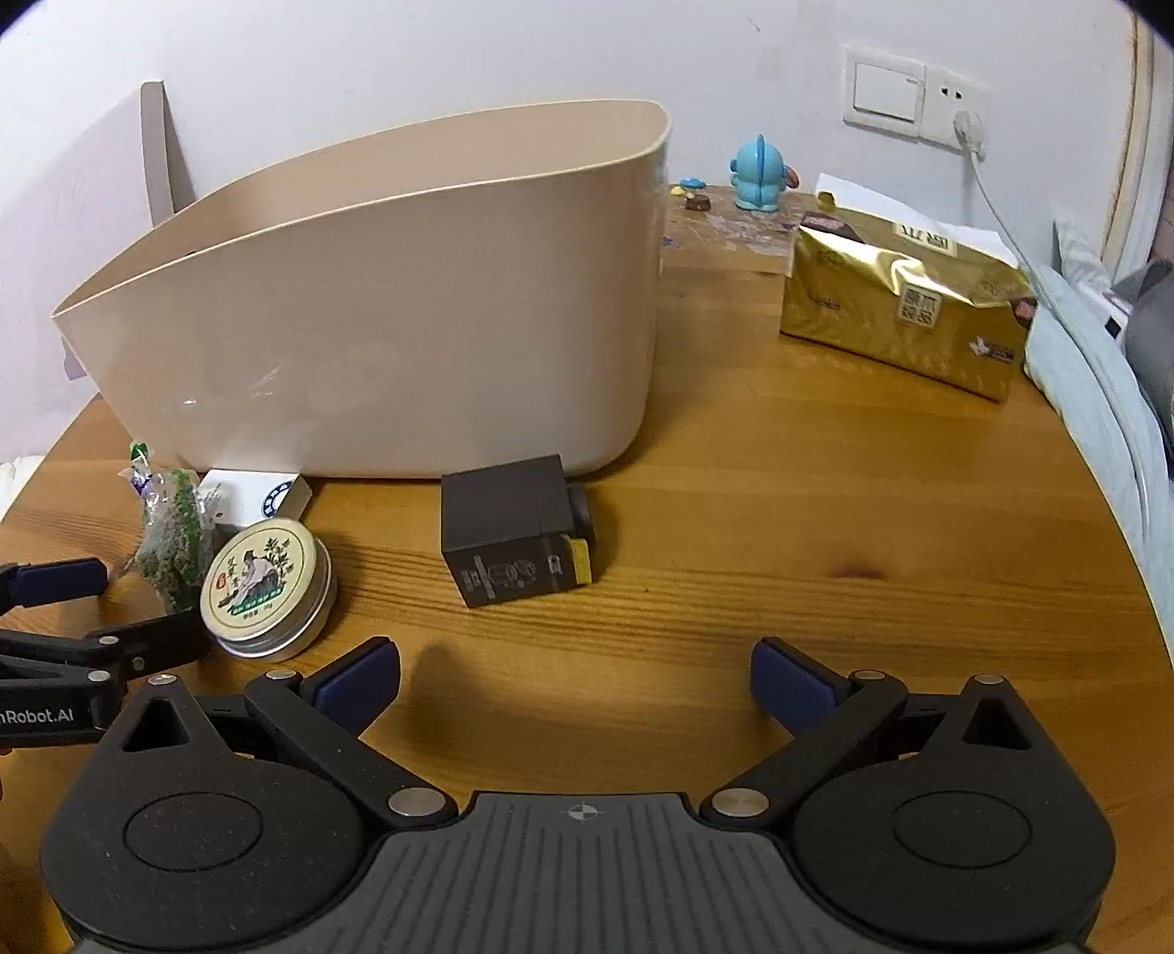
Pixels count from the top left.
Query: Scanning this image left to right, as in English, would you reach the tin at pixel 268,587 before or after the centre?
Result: before
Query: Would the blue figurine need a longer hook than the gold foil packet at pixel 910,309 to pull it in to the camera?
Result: yes
